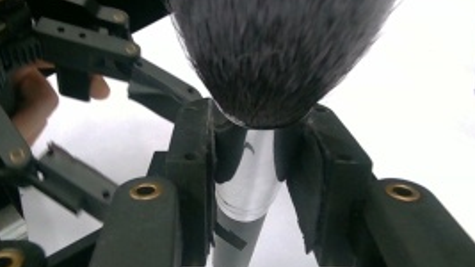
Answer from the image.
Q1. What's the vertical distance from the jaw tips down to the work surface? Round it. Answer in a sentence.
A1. I'd estimate 12cm.

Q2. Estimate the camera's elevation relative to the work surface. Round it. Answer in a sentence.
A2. It's 19cm up.

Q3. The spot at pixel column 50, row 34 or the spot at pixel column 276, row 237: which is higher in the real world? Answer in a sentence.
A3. It's the spot at pixel column 50, row 34.

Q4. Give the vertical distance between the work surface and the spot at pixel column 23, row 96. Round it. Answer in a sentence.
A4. It's 11cm up.

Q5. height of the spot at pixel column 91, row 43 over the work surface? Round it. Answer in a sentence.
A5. It's 13cm up.

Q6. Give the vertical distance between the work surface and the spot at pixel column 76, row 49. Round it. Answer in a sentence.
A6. Its height is 13cm.

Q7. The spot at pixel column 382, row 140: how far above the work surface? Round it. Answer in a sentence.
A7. It's 0cm up.

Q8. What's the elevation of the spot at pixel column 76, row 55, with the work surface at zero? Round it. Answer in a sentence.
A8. Its height is 12cm.

